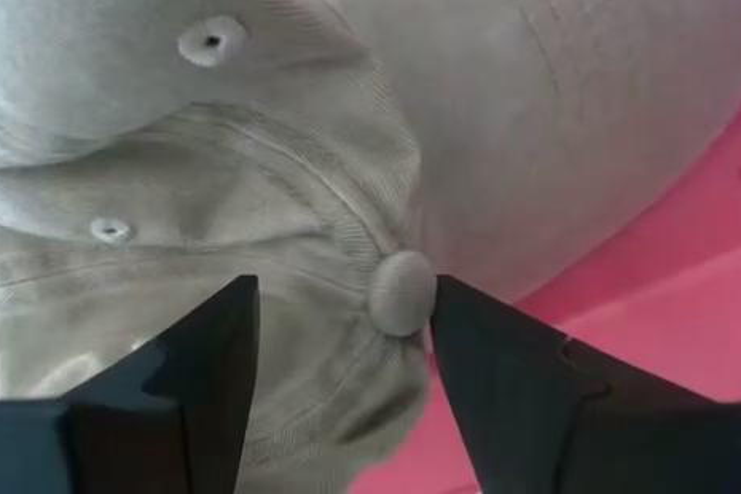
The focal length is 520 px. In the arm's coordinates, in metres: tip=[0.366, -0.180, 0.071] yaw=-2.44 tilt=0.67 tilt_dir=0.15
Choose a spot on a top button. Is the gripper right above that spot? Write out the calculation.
Top button: pixel (400, 290)
Where the gripper would land: (348, 302)
Error right in the picture: about 0.013 m
Error up in the picture: about 0.005 m
Picture right, in the arm's axes = (cos(yaw), sin(yaw)) = (cos(-2.44), sin(-2.44)) = (-0.764, -0.645)
Picture up, in the arm's axes = (-sin(yaw), cos(yaw)) = (0.645, -0.764)
Move = error right * picture right + error up * picture up = 0.013 * (-0.764, -0.645) + 0.005 * (0.645, -0.764) = (-0.007, -0.012) m
Target = tip + move = (0.366, -0.180) + (-0.007, -0.012) = (0.359, -0.192) m
Distance to move = sqrt((-0.007)^2 + (-0.012)^2) = 0.014 m
Lined up (within 0.02 m)? 0.014 < 0.02, so yes
